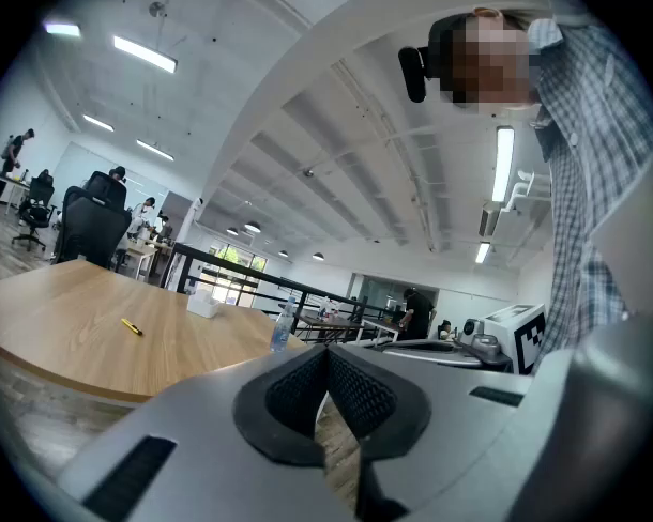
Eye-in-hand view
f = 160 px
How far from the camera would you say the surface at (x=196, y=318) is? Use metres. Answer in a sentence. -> The surface at (x=196, y=318) appears at a camera distance of 0.564 metres.
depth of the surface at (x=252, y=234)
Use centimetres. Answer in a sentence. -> The depth of the surface at (x=252, y=234) is 676.1 centimetres.
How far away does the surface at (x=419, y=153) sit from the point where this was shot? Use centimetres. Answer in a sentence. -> The surface at (x=419, y=153) appears at a camera distance of 213.8 centimetres.
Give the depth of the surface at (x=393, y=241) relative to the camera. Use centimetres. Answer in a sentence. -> In this image, the depth of the surface at (x=393, y=241) is roughly 596.7 centimetres.
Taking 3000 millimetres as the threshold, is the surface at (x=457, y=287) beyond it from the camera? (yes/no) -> Yes
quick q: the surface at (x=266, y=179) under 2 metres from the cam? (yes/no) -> No
